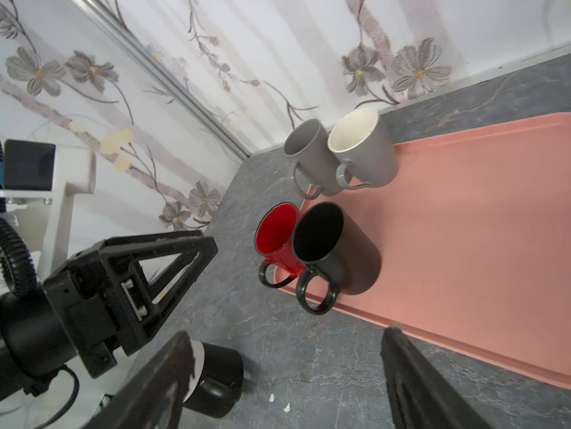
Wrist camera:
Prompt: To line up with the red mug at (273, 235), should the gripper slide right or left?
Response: left

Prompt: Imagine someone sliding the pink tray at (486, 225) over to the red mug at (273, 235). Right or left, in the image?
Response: left

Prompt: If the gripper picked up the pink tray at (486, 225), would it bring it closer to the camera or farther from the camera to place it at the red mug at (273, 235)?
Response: farther

